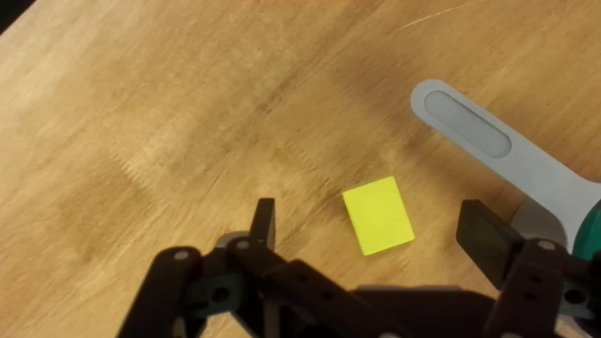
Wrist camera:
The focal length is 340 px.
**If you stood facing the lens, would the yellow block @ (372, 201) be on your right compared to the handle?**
Yes

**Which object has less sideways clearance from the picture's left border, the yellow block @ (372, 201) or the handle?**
The yellow block

